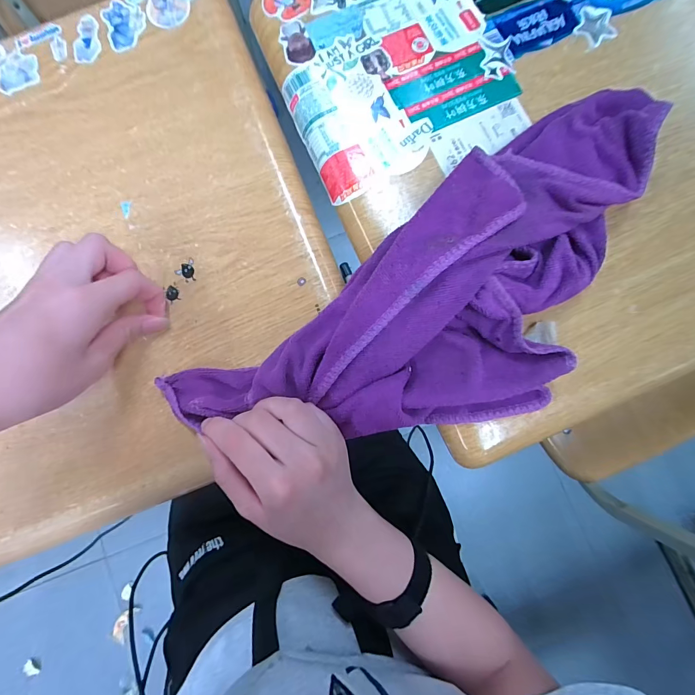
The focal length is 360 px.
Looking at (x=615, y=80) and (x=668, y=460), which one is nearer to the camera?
(x=615, y=80)

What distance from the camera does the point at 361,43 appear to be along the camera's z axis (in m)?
0.279

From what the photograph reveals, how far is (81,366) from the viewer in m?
0.205

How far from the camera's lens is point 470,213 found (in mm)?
217

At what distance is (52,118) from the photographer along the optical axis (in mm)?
292

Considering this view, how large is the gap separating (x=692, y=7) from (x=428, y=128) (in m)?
0.221

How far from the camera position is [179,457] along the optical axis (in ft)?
0.827

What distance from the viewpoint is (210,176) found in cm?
28.0

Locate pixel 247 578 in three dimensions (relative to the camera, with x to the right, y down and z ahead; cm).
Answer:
(-10.8, 25.1, 38.7)

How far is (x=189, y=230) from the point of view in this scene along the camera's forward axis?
0.275 metres

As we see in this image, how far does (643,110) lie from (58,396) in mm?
399

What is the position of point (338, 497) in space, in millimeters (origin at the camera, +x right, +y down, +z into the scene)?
(-6, 101, 239)

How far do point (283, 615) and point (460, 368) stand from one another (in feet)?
0.968

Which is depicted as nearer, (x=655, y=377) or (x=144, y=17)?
(x=655, y=377)

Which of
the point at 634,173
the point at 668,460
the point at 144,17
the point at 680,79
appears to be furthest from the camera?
the point at 668,460

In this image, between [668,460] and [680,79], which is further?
[668,460]

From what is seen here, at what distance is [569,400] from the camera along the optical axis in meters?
0.234

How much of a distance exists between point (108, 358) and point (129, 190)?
0.144 meters

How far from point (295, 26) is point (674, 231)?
322 millimetres

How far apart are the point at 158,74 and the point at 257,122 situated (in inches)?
3.71

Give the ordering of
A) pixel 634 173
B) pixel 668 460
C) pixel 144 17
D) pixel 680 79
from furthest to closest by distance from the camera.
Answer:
pixel 668 460
pixel 144 17
pixel 680 79
pixel 634 173

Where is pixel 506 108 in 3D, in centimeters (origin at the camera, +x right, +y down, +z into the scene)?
(11.8, -17.8, 26.6)

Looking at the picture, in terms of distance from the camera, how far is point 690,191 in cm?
25.1
